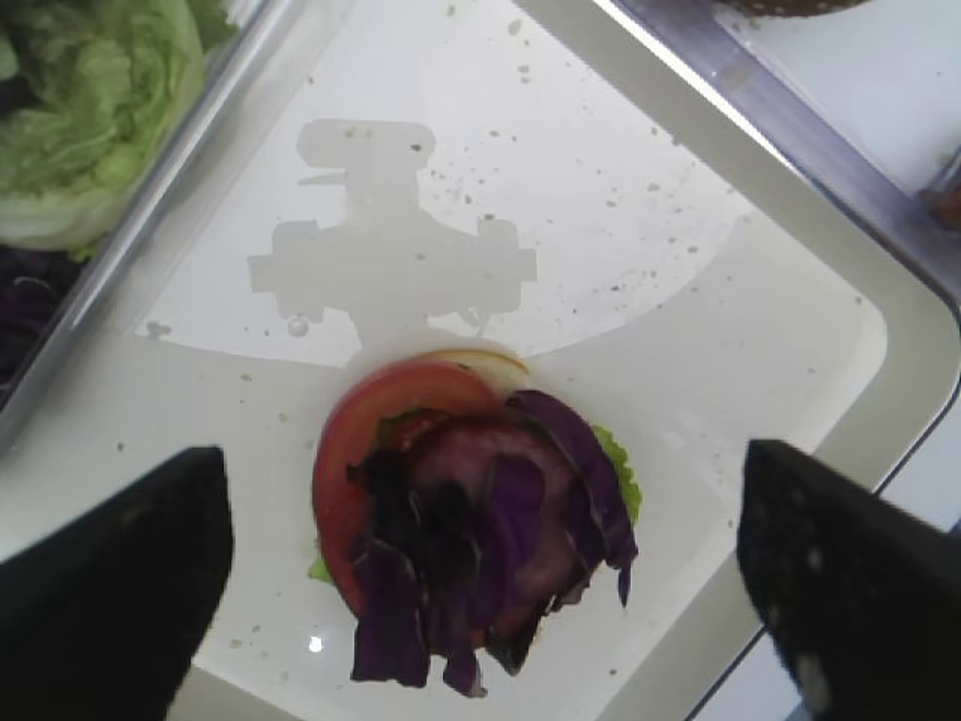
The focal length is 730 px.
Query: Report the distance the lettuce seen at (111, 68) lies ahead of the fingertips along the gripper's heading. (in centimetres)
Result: Approx. 10.2 centimetres.
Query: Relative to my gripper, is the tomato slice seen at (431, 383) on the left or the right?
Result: Left.
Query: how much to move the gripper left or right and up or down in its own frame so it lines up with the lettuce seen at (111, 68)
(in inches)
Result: 3.8 inches left, 2.4 inches up.
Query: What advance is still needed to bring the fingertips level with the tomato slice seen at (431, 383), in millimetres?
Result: Approx. 88 millimetres.
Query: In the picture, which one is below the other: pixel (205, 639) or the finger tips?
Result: Pixel (205, 639).
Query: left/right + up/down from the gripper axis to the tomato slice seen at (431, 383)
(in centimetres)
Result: 1.4 centimetres left, 2.2 centimetres down.
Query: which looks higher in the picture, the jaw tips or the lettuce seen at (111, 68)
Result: The lettuce seen at (111, 68).
